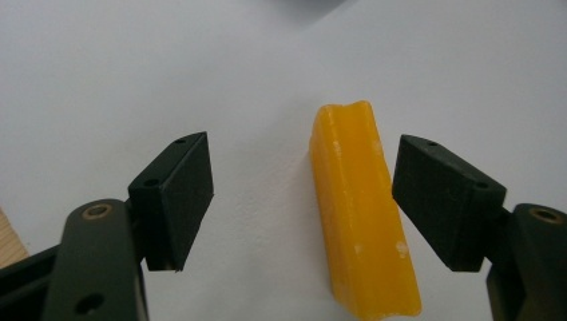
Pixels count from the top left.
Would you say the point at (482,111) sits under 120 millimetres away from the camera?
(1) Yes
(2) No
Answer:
(2) No
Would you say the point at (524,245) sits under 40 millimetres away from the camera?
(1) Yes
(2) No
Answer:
(2) No
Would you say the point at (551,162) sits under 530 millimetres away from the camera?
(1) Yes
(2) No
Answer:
(1) Yes
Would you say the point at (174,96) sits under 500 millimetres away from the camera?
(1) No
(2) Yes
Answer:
(2) Yes
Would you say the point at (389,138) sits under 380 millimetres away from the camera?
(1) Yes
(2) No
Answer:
(1) Yes
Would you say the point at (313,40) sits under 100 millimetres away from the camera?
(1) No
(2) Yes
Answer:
(1) No
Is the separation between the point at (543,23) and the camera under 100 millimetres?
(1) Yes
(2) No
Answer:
(2) No
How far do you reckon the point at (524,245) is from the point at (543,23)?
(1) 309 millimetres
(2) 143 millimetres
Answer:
(1) 309 millimetres
